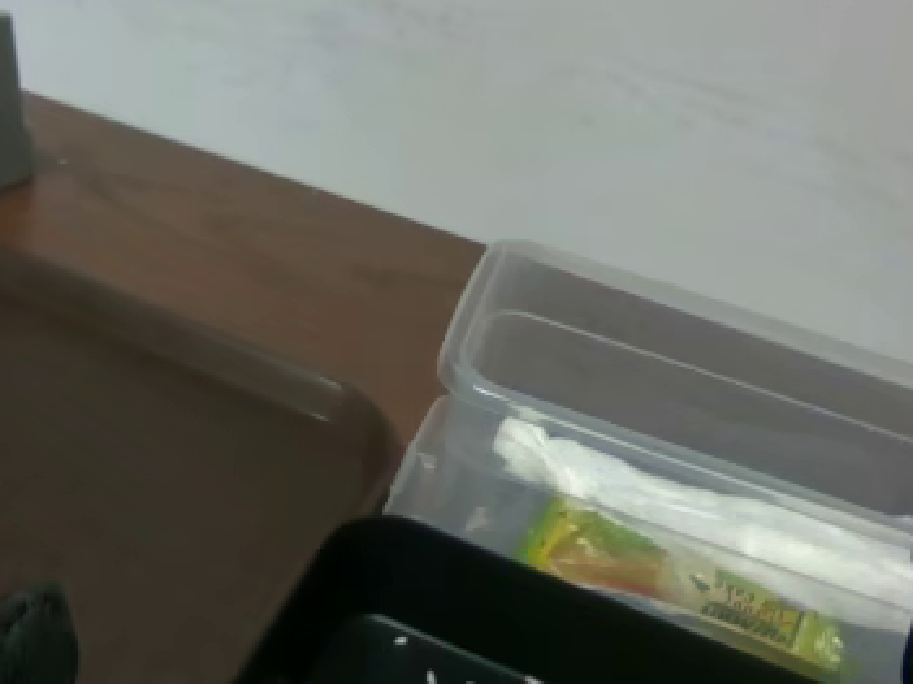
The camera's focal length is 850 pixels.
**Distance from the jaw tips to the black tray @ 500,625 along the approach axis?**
0.161 m.

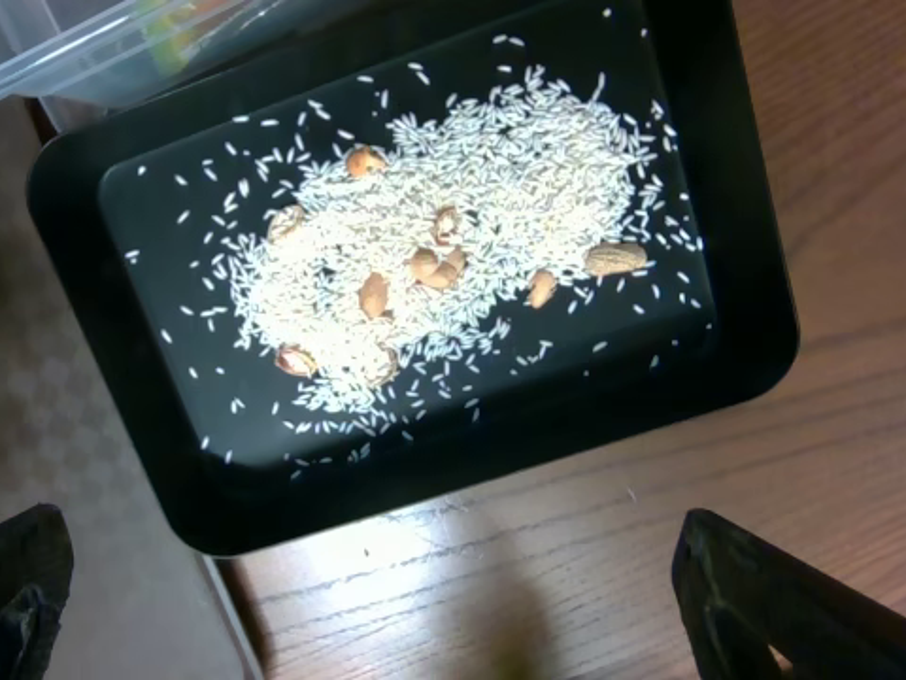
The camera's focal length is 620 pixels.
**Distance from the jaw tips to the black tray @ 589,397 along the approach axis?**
0.178 m.

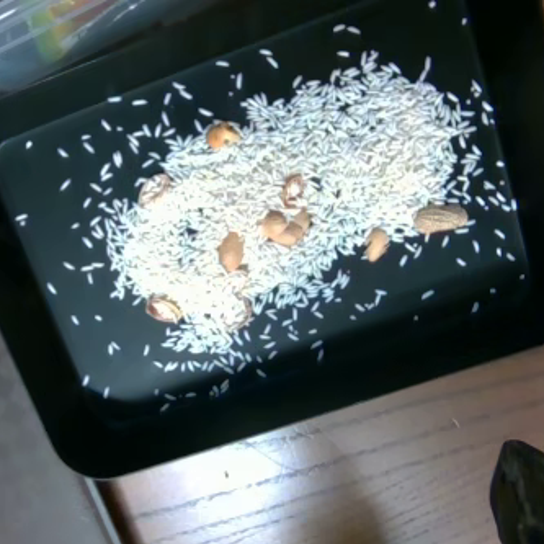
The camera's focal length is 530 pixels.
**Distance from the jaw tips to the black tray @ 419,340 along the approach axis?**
0.178 m.

